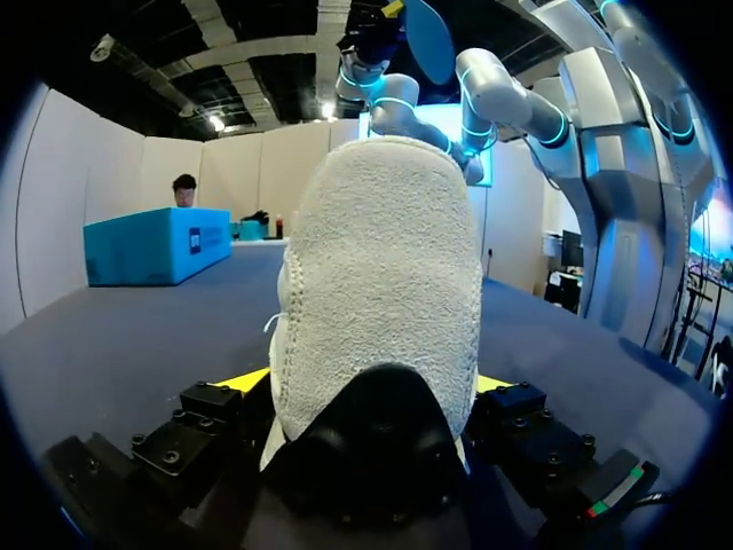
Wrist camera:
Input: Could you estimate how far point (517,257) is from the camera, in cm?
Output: 234.9cm
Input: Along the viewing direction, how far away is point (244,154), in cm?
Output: 214.3cm
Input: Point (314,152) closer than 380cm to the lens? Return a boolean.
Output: true
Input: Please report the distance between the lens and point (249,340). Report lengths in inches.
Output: 7.8in
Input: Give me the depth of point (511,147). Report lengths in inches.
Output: 80.7in
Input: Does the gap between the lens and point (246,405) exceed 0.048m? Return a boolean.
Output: true
